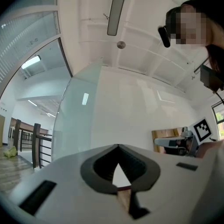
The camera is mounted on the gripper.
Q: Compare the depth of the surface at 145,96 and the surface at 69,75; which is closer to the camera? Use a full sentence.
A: Between the surface at 145,96 and the surface at 69,75, the one closer to the camera is the surface at 69,75.
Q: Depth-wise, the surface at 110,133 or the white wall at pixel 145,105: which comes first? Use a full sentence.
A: Between the surface at 110,133 and the white wall at pixel 145,105, the one that comes first in depth is the surface at 110,133.
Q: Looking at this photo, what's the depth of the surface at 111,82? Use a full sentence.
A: Judging by eye, the surface at 111,82 is 181 centimetres from the camera.
